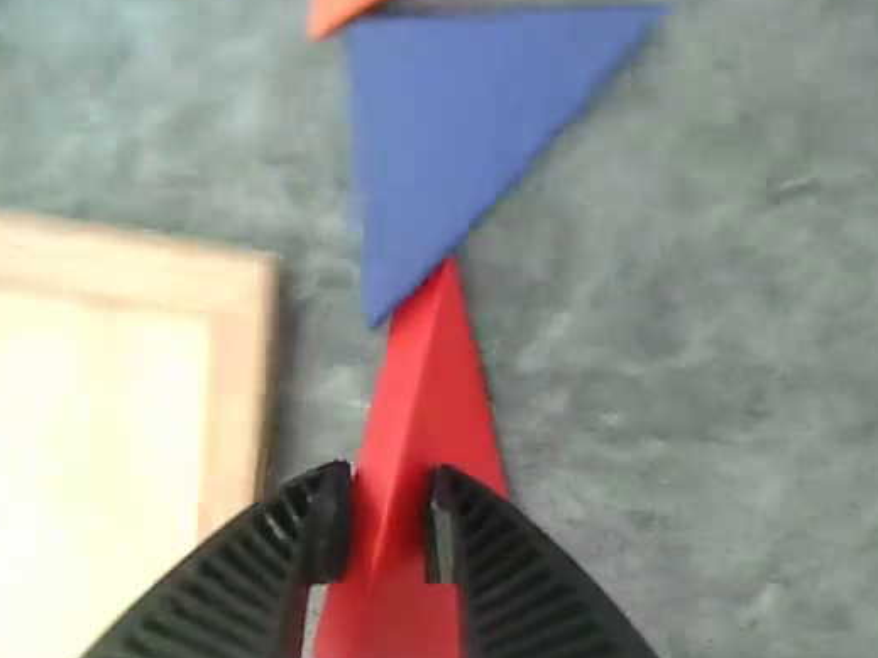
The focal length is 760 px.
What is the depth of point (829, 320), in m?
0.13
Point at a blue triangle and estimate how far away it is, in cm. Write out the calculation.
Location: (457, 114)
Edge pixels: (357, 19), (522, 173)
Apparent span = √((522 - 357)² + (173 - 19)²) = 226 px
Physical span ≈ 3.4 cm
Distance = focal length × physical span / apparent span = 760 × 3.4 / 226 = 11.4 cm
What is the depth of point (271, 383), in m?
0.13
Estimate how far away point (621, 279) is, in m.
0.13
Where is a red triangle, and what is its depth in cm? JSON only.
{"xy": [411, 401], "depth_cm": 12.0}
